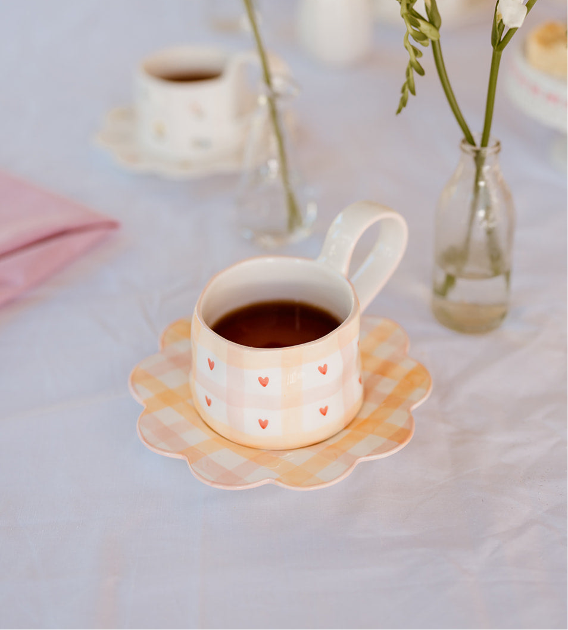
the spot at x=167, y=118 depth estimate: 0.842 m
the orange gingham saucer located at x=293, y=464 depth estimate: 0.574 m
the white saucer located at x=153, y=163 depth estimate: 0.854 m
the black coffee in mug located at x=275, y=324 depth estimate: 0.626 m
